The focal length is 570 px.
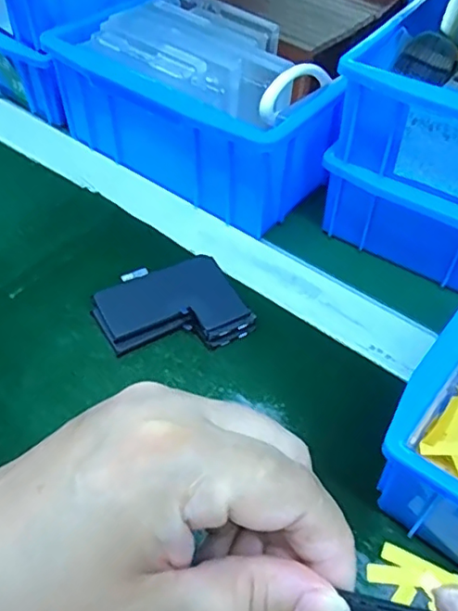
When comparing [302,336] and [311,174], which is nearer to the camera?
[302,336]

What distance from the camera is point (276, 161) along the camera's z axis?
13.48 inches

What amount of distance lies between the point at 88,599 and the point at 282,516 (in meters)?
0.048

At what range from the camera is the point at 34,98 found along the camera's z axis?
0.469 meters

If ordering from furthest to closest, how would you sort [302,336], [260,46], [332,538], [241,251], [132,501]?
[260,46] → [241,251] → [302,336] → [332,538] → [132,501]

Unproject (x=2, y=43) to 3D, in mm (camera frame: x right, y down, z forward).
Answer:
(-181, -210, 449)

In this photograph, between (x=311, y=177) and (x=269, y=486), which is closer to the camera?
(x=269, y=486)

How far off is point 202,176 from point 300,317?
11.8 cm

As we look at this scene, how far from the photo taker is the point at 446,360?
0.243m

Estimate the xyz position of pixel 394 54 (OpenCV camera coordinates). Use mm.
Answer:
(100, -151, 340)

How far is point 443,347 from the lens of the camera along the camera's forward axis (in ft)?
0.808

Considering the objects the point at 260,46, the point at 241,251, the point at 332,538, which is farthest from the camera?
the point at 260,46

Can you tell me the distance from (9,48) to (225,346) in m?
0.311

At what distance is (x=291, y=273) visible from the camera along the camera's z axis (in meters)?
0.361

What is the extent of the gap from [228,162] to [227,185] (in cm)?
1.8

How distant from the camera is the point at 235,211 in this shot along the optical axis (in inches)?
14.75

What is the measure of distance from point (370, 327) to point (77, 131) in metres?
0.276

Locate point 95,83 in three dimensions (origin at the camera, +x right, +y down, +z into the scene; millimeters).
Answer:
(-91, -150, 381)

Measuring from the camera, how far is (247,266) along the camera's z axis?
1.182ft

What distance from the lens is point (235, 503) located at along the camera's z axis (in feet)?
0.443

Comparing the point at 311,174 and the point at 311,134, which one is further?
the point at 311,174

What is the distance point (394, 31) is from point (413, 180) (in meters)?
0.089

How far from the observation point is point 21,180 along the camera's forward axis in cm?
41.3
